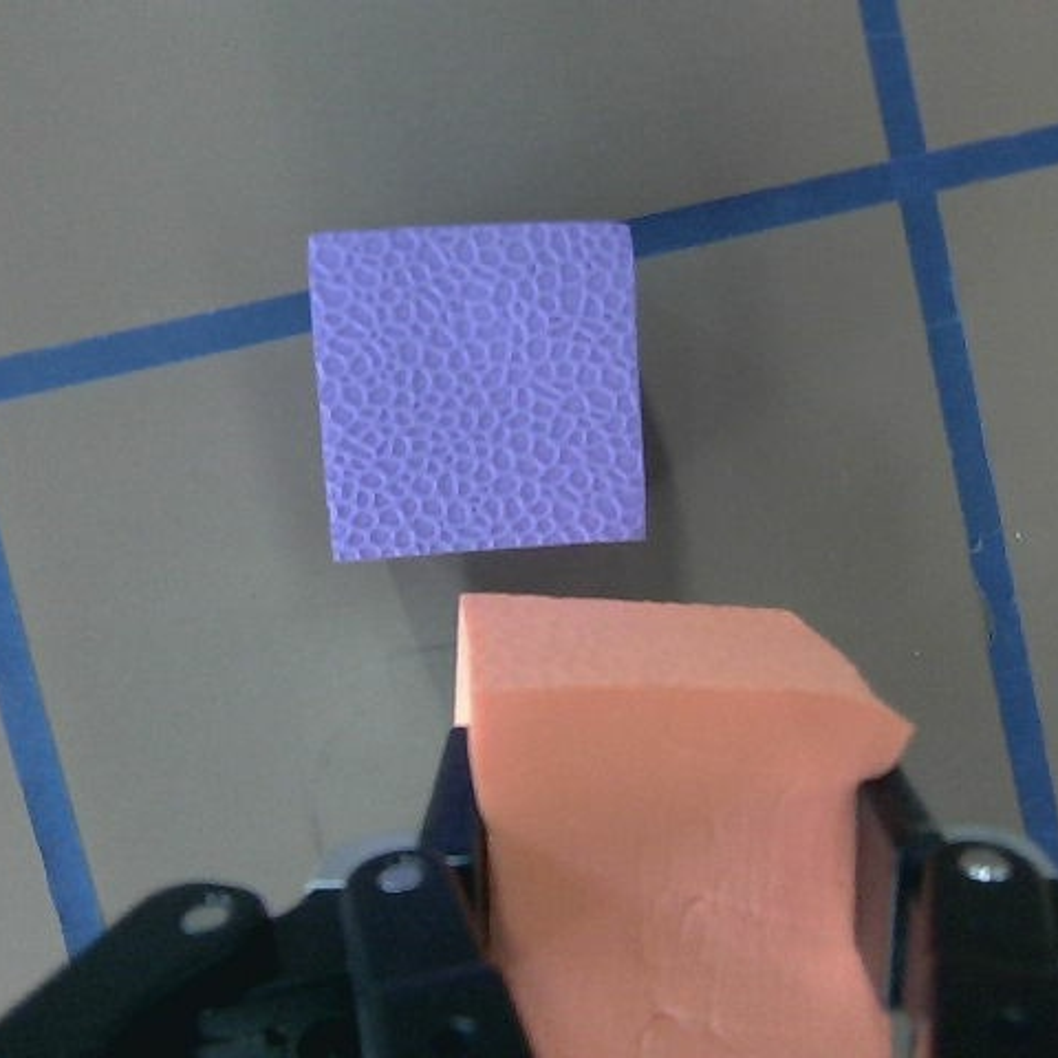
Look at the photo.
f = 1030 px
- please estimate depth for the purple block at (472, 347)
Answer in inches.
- 7.5 inches
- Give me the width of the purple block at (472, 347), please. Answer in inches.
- 2.3 inches
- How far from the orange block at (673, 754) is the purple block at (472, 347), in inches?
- 3.7 inches
